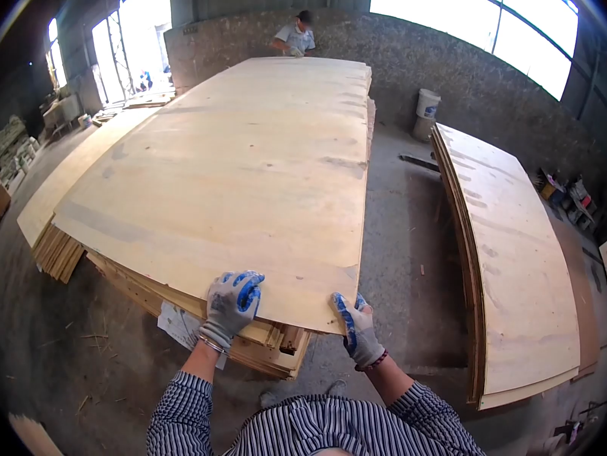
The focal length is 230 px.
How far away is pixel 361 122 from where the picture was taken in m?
0.907

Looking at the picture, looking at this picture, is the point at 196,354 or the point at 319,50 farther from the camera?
the point at 319,50

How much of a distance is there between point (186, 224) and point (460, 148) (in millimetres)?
2225

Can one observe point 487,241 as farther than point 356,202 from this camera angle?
Yes

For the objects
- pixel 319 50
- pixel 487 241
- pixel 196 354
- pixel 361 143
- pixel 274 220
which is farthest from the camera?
pixel 319 50

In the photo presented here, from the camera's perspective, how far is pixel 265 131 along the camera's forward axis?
0.839 metres

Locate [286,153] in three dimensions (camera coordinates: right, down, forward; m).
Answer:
(-0.058, -0.247, 0.743)

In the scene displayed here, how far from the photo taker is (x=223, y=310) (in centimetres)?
38.7

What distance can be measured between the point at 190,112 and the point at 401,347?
1.878m

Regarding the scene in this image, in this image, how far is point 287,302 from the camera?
0.445 metres

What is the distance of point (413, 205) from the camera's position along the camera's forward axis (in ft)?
6.257

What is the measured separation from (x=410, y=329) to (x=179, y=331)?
1398 mm

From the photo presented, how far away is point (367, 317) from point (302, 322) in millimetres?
123

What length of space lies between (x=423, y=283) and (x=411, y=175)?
119.6 centimetres

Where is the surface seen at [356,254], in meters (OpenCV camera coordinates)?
(0.119, 0.060, 0.513)

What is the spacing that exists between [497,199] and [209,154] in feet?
6.535

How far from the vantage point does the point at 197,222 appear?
553 mm

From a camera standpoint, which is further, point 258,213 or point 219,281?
point 258,213

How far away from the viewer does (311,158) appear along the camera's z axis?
72.9 cm

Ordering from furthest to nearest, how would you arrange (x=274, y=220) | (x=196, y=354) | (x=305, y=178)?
(x=305, y=178) → (x=274, y=220) → (x=196, y=354)

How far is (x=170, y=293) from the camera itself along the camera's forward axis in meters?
0.449

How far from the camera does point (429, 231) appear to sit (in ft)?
5.669

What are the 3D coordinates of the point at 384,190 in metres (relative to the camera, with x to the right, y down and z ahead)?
(0.759, -0.353, 2.083)
